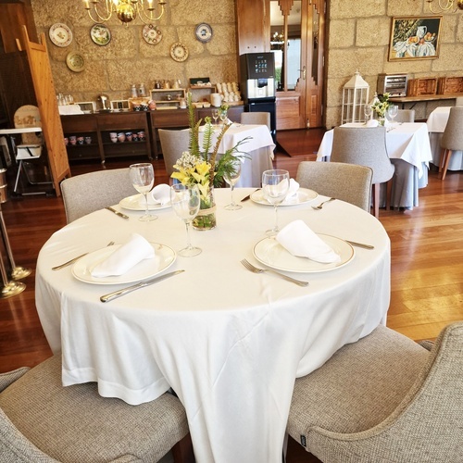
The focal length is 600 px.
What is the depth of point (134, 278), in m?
1.492
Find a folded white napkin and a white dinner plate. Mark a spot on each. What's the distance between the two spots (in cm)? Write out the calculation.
Folded white napkin: pixel (306, 244), depth ≈ 156.9 cm
White dinner plate: pixel (130, 275), depth ≈ 150.8 cm
Difference across the image ≈ 46.0 cm
Depth difference = 156.9 − 150.8 = 6.1 cm
Total distance = √(difference across the image² + depth difference²) = √(46.0² + 6.1²) = 46.4 cm
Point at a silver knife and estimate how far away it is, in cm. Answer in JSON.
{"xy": [137, 286], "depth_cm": 146.2}
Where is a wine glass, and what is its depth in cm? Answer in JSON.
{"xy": [186, 212], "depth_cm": 159.8}
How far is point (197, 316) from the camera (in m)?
1.362
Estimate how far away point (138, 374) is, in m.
1.446
